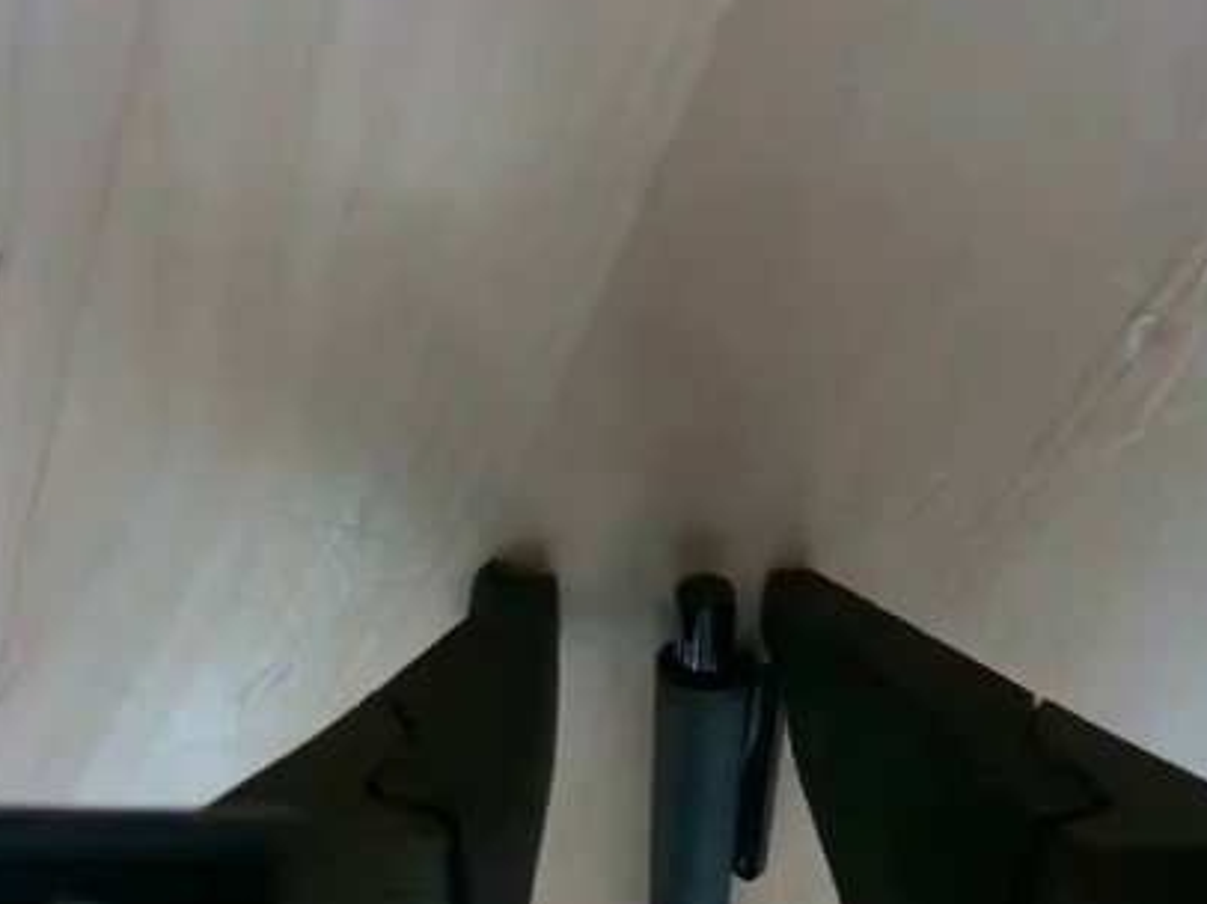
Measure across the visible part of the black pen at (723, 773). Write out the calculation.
Real size ≈ 1.2 cm
Edges: (656, 772), (769, 775)
Size in the image = √((769 − 656)² + (775 − 772)²) = 113 px
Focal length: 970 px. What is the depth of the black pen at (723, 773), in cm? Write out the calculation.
Distance = focal length × real size ÷ size in the image = 970 × 1.2 ÷ 113 = 10.3 cm
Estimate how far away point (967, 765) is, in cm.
6.4
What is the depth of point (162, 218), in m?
0.083
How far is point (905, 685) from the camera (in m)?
0.075
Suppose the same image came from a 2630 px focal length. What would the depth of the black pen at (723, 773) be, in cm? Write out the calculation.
Distance = focal length × real size ÷ size in the image = 2630 × 1.2 ÷ 113 = 27.9 cm
